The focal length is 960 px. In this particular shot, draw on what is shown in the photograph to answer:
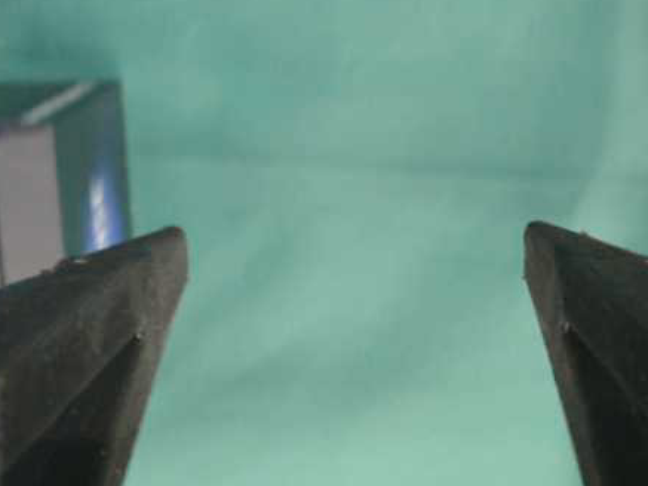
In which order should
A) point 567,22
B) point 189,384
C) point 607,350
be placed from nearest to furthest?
1. point 607,350
2. point 567,22
3. point 189,384

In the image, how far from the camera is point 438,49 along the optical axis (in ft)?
1.24

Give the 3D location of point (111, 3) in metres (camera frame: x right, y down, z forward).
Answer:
(-0.084, -0.095, 0.382)

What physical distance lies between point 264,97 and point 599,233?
14.9 centimetres

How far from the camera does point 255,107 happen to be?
1.282 ft

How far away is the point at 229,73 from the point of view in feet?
1.27

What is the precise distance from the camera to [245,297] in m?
0.42

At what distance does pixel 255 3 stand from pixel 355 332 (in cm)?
14.5

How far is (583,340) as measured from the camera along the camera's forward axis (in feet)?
0.43

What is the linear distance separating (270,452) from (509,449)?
107 millimetres

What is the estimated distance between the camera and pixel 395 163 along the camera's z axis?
394 millimetres

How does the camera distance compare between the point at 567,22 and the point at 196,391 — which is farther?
the point at 196,391

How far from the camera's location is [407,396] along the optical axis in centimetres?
42.5

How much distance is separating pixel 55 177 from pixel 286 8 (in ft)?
0.40

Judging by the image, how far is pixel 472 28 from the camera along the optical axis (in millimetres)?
374

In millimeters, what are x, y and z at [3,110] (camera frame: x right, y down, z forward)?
(-110, -46, 335)

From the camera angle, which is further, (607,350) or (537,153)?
(537,153)

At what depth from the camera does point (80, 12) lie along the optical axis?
1.260 feet

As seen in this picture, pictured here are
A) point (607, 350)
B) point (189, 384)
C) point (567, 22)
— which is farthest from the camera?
point (189, 384)

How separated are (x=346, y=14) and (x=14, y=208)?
0.485 ft

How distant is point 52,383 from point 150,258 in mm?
35

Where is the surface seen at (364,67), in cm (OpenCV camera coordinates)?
(1.6, -7.0, 38.2)

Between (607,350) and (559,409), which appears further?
(559,409)
